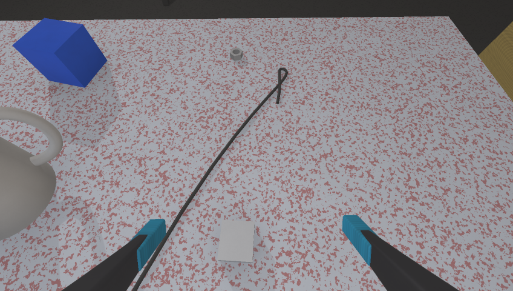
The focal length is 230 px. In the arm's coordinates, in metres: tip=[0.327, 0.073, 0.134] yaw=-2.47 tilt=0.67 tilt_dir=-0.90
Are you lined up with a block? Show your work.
Block: at (236, 241)
Going straight down, the gripper lands at: (254, 242)
Error right in the picture ≈ -0.015 m
Error up in the picture ≈ -0.001 m
Picture right, in the arm's axes = (cos(yaw), sin(yaw)) = (cos(-2.47), sin(-2.47)) = (-0.783, -0.622)
Picture up, in the arm's axes = (-sin(yaw), cos(yaw)) = (0.622, -0.783)
Move = error right * picture right + error up * picture up = -0.015 * (-0.783, -0.622) + (-0.001) * (0.622, -0.783) = (0.011, 0.010) m
Goal = tip + move = (0.327, 0.073) + (0.011, 0.010) = (0.338, 0.083) m
Length of the move = sqrt(0.011^2 + 0.010^2) = 0.015 m
Lined up (within 0.02 m)? 0.015 < 0.02, so yes
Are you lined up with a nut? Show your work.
Nut: at (236, 54)
Going straight down, the gripper lands at: (254, 242)
Error right in the picture ≈ -0.023 m
Error up in the picture ≈ 0.243 m
Picture right, in the arm's axes = (cos(yaw), sin(yaw)) = (cos(-2.47), sin(-2.47)) = (-0.783, -0.622)
Picture up, in the arm's axes = (-sin(yaw), cos(yaw)) = (0.622, -0.783)
Move = error right * picture right + error up * picture up = -0.023 * (-0.783, -0.622) + 0.243 * (0.622, -0.783) = (0.169, -0.176) m
Goal = tip + move = (0.327, 0.073) + (0.169, -0.176) = (0.496, -0.103) m
Length of the move = sqrt(0.169^2 + (-0.176)^2) = 0.244 m
Lined up (within 0.02 m)? 0.244 >= 0.02, so no
